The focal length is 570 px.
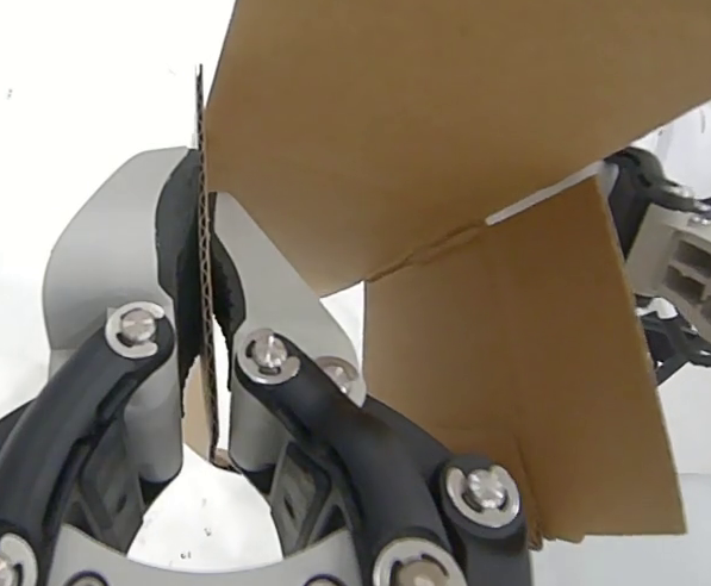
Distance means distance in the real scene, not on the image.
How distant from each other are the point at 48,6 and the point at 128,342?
0.473 m

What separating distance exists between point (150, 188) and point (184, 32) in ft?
1.582

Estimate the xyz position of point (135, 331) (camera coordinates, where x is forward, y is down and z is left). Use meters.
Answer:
(0.087, 0.007, 0.034)

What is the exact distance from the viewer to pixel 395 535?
0.070m

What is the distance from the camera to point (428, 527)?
7.2 centimetres

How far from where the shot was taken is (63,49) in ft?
1.365

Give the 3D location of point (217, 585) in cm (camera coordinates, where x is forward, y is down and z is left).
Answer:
(6.3, 3.1, 1.5)

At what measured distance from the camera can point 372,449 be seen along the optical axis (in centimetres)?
7.9

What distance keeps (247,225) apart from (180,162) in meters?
0.021

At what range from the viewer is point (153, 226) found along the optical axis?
101 mm

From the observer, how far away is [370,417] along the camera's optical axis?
0.085 m

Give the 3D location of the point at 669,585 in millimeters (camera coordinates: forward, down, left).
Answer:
(460, 195, -208)

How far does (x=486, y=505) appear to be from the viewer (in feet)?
0.263

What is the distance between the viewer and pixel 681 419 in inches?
96.80

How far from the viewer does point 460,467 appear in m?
0.084

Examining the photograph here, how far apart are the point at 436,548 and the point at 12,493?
4.8 centimetres
